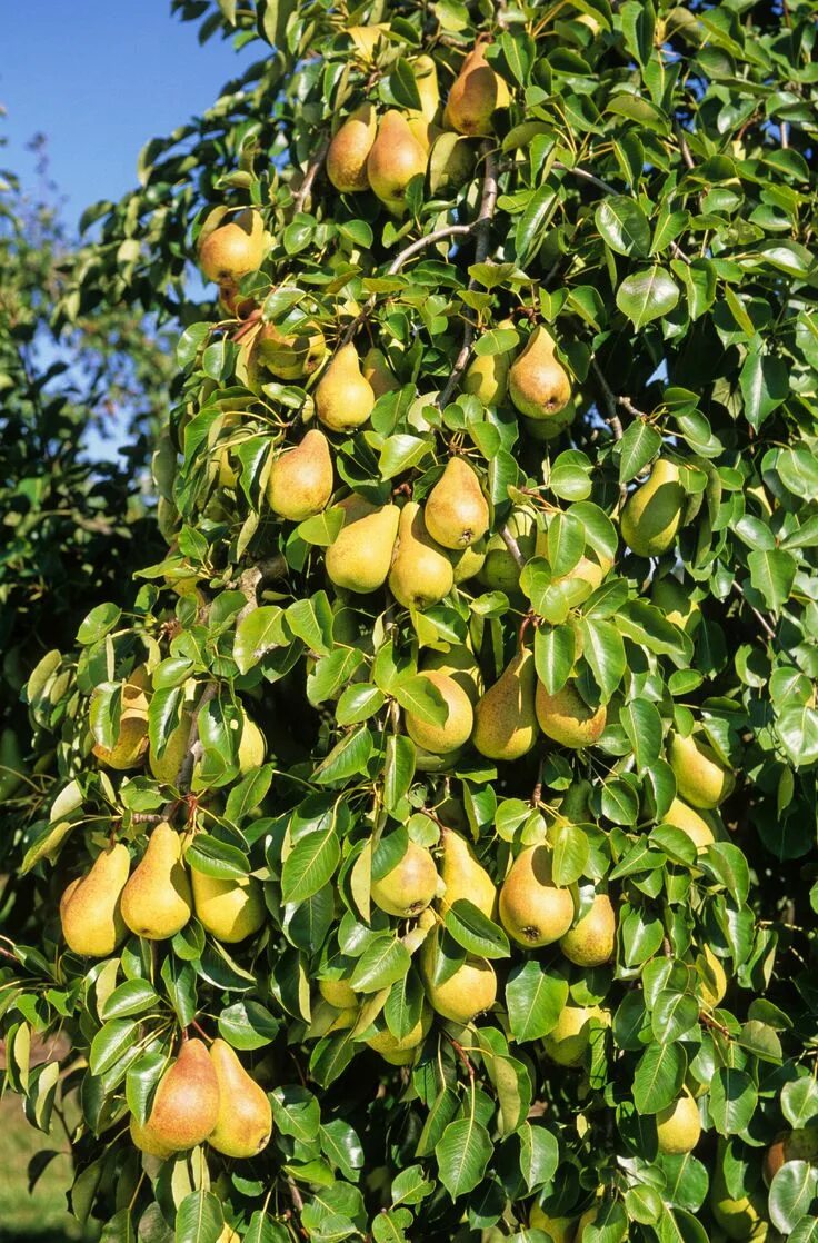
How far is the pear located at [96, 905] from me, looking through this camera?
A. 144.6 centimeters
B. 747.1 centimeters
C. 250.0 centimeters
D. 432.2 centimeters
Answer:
A
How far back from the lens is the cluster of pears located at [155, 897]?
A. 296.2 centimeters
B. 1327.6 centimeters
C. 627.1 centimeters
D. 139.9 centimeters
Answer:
D
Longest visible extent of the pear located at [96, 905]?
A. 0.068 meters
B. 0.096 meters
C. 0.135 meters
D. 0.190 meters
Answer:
B
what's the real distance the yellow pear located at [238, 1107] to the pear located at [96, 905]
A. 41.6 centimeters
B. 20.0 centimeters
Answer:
B
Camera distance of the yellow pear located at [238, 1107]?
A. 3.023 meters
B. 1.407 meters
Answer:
B
